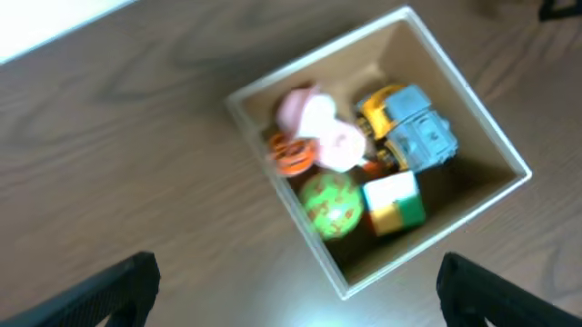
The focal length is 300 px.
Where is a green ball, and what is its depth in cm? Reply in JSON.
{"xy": [330, 195], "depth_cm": 27.1}
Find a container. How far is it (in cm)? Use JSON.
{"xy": [386, 53], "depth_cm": 33.0}
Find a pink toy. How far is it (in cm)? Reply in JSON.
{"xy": [306, 113], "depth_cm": 27.9}
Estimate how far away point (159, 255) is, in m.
0.33
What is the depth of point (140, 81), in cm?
36.5
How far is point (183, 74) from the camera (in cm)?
36.8
